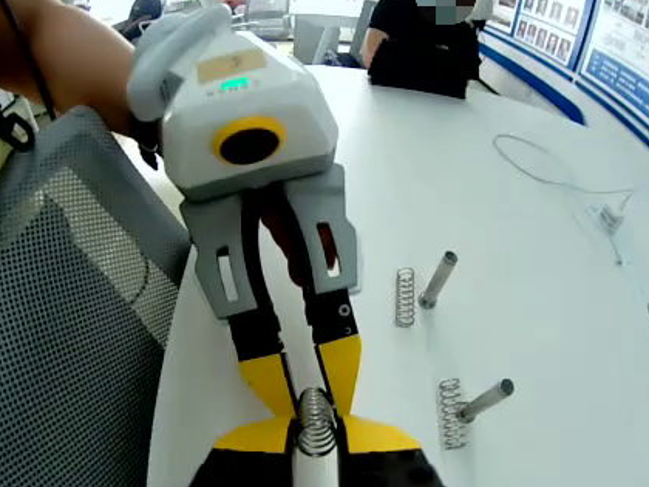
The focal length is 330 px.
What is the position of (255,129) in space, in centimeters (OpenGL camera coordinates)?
(-2.4, 4.0, -10.8)

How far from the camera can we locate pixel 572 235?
35.7 centimetres

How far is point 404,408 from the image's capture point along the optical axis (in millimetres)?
201

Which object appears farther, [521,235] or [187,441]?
[521,235]

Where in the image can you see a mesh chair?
(50, 345)

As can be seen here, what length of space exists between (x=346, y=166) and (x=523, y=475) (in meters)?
0.376

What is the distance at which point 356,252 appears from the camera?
0.508 ft

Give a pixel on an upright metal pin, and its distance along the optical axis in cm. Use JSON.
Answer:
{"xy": [485, 401], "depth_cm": 17.0}

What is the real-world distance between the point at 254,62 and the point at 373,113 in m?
0.461

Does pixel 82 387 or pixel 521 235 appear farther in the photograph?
pixel 521 235

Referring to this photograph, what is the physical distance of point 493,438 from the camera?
0.185 m

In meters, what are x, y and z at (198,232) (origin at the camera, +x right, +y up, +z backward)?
(-0.061, 0.006, -0.151)

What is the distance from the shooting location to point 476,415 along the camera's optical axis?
18.5cm

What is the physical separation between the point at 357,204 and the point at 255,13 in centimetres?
310.2

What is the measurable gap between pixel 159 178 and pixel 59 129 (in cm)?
22.9

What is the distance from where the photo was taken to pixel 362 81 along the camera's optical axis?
64.9cm

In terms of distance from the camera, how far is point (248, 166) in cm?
13.1

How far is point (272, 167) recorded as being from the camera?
0.138 metres

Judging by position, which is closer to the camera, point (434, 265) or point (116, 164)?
point (116, 164)

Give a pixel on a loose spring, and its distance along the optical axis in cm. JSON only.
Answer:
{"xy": [405, 296], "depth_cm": 26.6}
